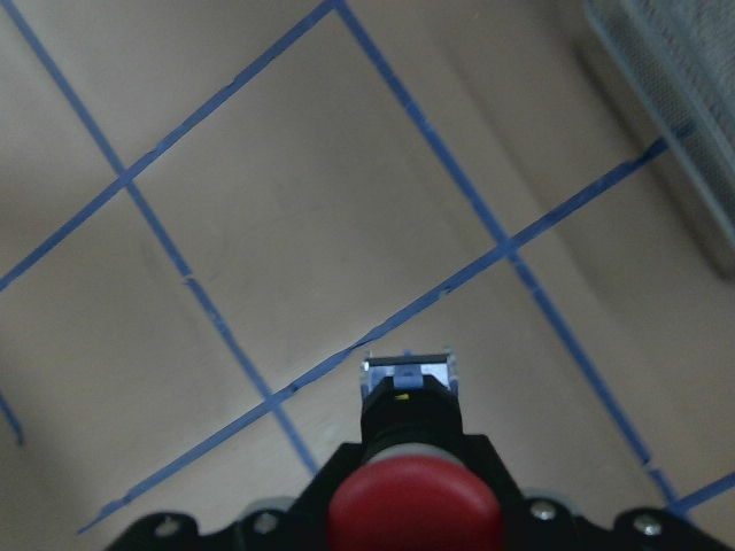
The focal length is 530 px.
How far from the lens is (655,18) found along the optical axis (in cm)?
36.5

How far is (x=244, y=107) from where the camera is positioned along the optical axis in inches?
17.63

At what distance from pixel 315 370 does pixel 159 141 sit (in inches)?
9.49

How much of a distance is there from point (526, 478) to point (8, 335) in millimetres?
497

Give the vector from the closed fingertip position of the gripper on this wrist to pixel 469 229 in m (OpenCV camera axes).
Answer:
(0.066, -0.094, 0.261)

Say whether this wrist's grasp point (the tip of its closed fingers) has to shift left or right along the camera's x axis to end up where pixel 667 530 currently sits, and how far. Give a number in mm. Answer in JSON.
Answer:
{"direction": "right", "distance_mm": 45}

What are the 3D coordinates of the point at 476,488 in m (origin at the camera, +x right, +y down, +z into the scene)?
(0.024, 0.047, 0.119)

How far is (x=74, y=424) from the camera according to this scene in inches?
20.15

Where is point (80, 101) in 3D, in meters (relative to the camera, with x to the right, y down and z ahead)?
(-0.259, -0.156, 0.478)

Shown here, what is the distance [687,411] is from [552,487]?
11.8cm

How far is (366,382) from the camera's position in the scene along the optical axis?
19.8cm

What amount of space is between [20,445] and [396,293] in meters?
0.41

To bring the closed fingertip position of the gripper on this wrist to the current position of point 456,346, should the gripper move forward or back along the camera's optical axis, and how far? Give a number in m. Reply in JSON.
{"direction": "forward", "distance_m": 0.272}

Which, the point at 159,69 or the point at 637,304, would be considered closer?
the point at 637,304

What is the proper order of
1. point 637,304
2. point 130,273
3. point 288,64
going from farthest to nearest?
point 130,273 → point 288,64 → point 637,304

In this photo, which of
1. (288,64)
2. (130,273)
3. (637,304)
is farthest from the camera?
(130,273)

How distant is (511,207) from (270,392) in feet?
0.84

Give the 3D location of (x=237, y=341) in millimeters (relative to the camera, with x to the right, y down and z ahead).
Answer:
(-117, 58, 470)

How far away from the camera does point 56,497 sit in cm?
52.4

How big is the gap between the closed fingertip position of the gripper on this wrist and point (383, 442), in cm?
2.0

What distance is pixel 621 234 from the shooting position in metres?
0.40

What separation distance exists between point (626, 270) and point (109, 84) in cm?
45.8

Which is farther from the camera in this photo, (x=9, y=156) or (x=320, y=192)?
(x=9, y=156)

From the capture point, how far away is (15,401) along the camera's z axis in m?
0.52

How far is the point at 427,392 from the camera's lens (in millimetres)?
181

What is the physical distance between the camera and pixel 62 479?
52.0 cm

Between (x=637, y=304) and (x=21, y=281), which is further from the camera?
(x=21, y=281)
